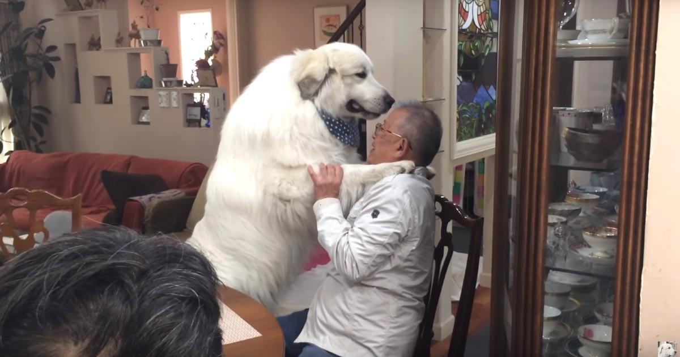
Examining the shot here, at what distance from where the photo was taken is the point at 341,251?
141cm

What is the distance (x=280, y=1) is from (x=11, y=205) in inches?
178

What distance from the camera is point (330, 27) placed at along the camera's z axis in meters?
6.02

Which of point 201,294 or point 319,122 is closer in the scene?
point 201,294

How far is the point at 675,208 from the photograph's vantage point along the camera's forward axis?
1090 millimetres

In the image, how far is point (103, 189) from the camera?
176 inches

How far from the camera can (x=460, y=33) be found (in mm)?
2939

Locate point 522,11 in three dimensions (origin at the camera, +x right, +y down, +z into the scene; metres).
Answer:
(0.45, -0.41, 1.38)

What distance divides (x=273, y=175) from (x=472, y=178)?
3.79m

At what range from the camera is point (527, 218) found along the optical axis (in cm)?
133

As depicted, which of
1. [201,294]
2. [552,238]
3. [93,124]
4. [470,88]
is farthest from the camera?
[93,124]

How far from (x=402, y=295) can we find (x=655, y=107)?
0.74 meters

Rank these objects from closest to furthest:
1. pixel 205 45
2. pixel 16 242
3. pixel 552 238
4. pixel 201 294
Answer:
pixel 201 294 → pixel 552 238 → pixel 16 242 → pixel 205 45

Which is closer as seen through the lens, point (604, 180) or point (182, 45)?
point (604, 180)

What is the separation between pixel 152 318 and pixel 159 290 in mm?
29

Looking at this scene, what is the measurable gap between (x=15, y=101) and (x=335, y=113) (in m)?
4.88

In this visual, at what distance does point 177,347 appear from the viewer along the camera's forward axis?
20.9 inches

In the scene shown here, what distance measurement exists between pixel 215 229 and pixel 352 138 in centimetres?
55

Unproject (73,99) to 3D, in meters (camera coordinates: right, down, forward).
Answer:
(-2.65, -0.79, 5.61)

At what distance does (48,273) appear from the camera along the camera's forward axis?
21.0 inches

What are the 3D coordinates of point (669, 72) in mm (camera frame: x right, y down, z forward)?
(620, -200, 1059)

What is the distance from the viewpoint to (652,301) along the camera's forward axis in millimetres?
1155

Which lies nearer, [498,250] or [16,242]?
[498,250]
